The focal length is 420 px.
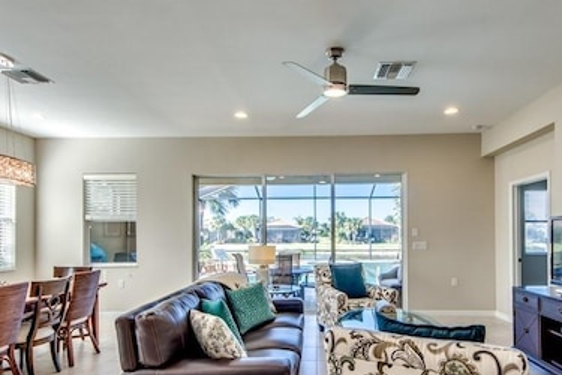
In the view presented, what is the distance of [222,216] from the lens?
688 centimetres

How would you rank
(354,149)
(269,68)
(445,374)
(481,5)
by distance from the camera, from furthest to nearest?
(354,149) → (269,68) → (481,5) → (445,374)

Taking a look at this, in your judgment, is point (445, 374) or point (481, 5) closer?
point (445, 374)

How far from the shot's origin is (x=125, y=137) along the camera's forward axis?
6849 millimetres

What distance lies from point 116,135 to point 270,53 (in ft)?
13.1

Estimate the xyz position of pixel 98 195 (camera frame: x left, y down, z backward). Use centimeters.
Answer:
(290, 17, -692)

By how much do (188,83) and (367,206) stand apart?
3516mm

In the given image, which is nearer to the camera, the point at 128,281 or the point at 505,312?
the point at 505,312

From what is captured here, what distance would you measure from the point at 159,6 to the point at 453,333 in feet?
8.97

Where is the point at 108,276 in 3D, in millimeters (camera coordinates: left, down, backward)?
(2719, 1448, -6749)

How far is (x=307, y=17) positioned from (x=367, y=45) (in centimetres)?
65

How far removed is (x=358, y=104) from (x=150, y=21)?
8.42 ft

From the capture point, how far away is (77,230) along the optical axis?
6834 millimetres

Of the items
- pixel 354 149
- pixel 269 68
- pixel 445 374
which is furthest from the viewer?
pixel 354 149

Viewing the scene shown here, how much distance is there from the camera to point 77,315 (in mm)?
4437

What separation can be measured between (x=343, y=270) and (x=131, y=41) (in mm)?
3564

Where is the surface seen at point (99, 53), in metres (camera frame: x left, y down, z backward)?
(1.51, -1.11, -3.75)

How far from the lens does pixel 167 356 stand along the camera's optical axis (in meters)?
2.48

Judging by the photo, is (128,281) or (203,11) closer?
(203,11)

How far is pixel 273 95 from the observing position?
4699 millimetres

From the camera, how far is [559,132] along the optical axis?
4206 millimetres

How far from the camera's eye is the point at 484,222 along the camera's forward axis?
6.12 metres

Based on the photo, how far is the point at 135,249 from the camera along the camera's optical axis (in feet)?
22.1
